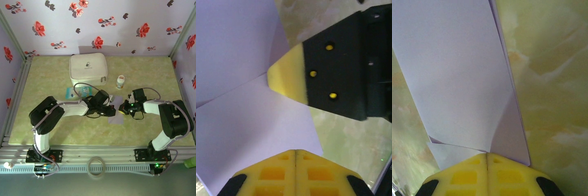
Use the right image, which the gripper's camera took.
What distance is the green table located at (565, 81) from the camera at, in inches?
approximately 2.0 in
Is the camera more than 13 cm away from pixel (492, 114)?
nope
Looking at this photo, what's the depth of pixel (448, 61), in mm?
approximately 92 mm
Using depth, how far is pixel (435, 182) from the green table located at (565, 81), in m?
approximately 0.060 m
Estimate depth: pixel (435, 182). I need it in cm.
approximately 6.1 cm
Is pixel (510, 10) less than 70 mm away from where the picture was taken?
yep
